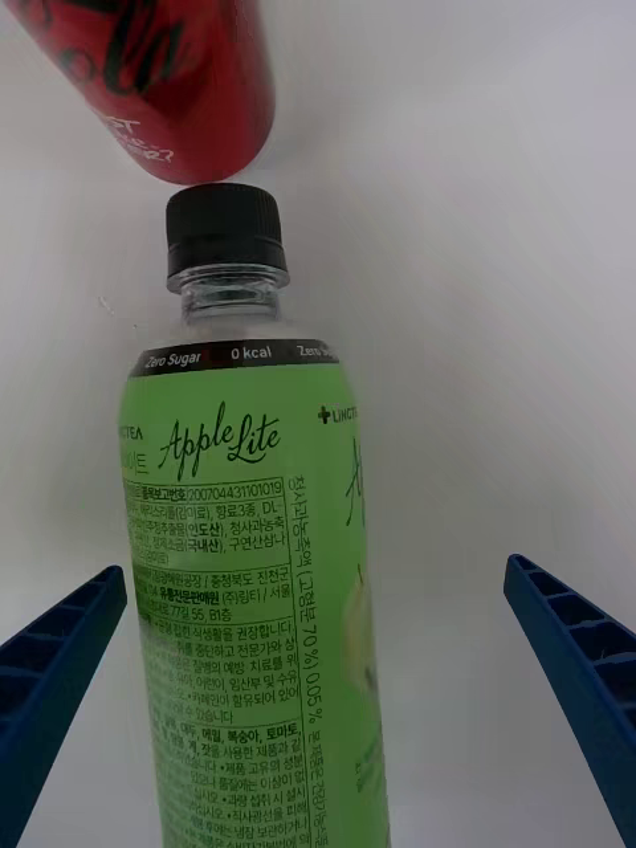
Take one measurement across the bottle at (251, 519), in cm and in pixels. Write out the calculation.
Actual size ≈ 5.9 cm
Edge pixels: (128, 529), (364, 511)
Size in pixels = √((364 - 128)² + (529 - 511)²) = 237 px
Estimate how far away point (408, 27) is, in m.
0.166
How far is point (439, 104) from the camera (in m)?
0.168
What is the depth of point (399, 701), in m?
0.181
